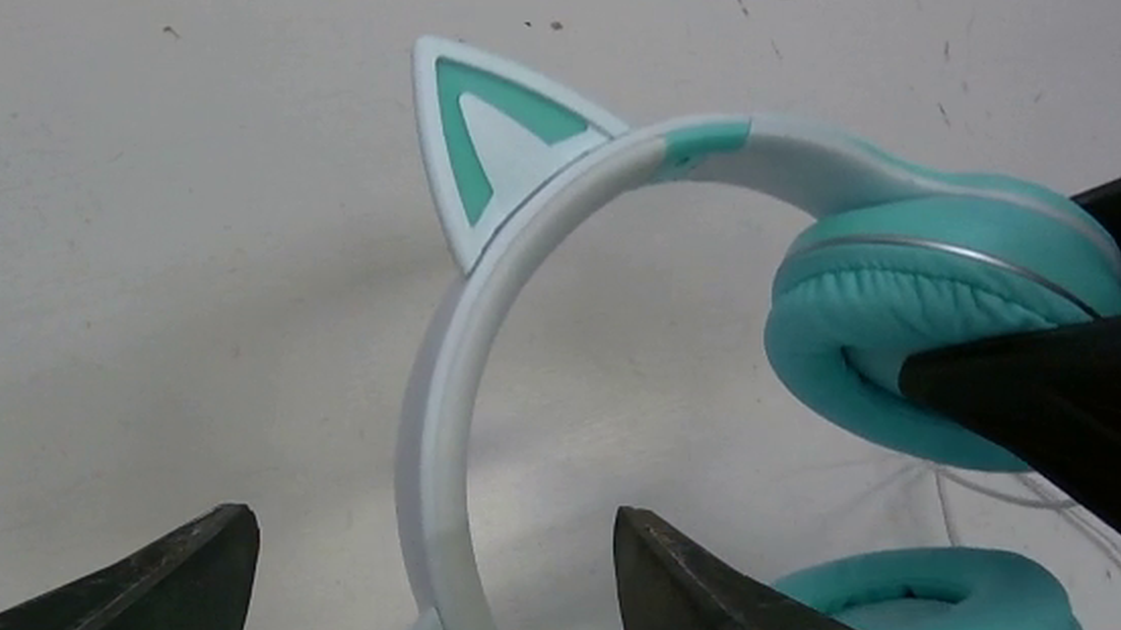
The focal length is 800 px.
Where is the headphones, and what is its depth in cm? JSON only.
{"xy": [914, 261], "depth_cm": 18.4}
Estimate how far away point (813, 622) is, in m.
0.09
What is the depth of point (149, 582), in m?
0.10
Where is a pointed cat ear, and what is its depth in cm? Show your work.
Position in the image: (504, 129)
Edge pixels: (415, 58), (536, 190)
Apparent span = √((536 - 415)² + (190 - 58)²) = 179 px
Real span ≈ 3.9 cm
Distance = focal length · real span / apparent span = 800 · 3.9 / 179 = 17.4 cm
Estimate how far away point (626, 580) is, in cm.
14.0
